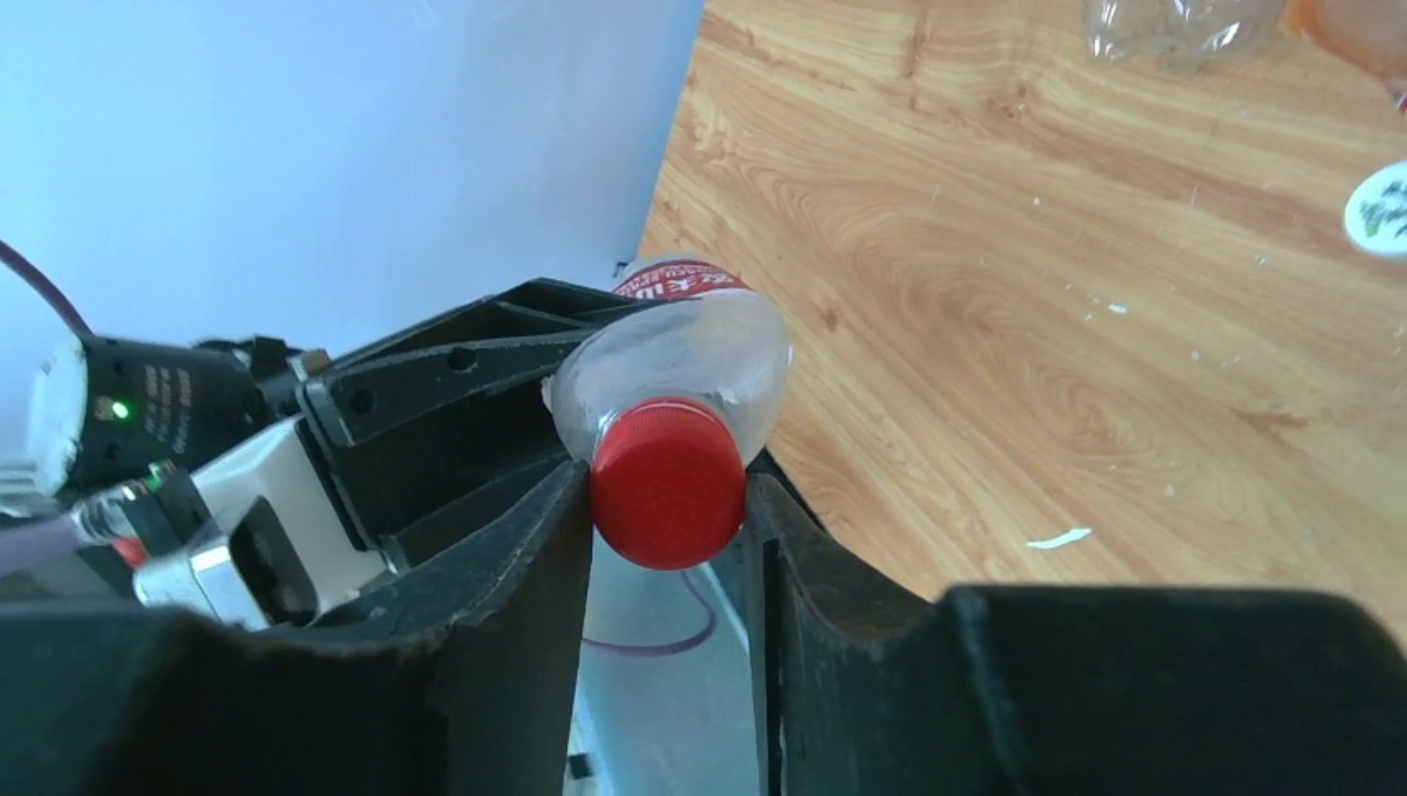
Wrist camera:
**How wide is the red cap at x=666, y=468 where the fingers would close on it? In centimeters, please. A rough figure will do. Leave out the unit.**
3

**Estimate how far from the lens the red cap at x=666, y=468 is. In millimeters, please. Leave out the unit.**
133

